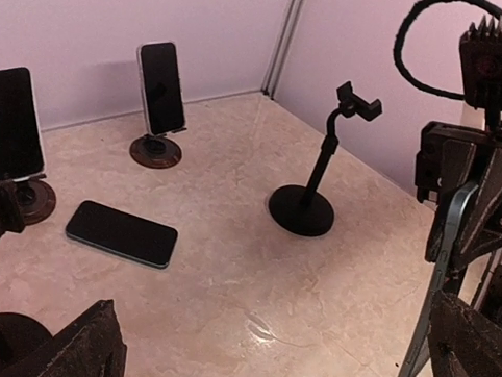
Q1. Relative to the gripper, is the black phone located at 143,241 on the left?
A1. Yes

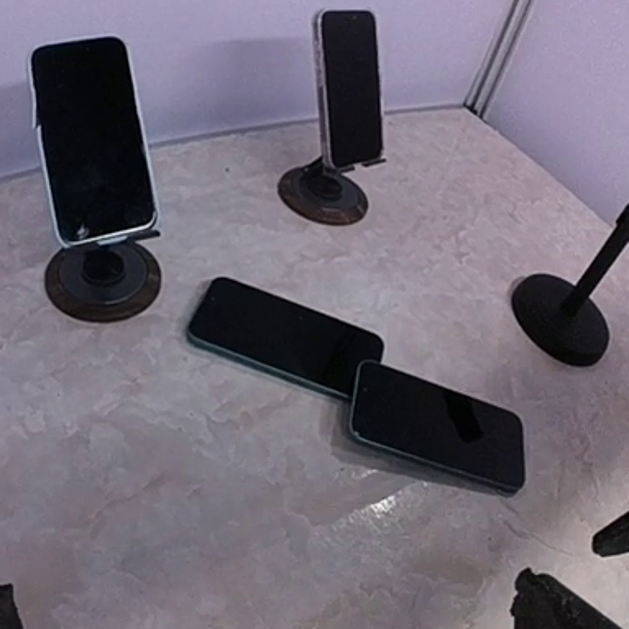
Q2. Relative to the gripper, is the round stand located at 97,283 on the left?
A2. Yes

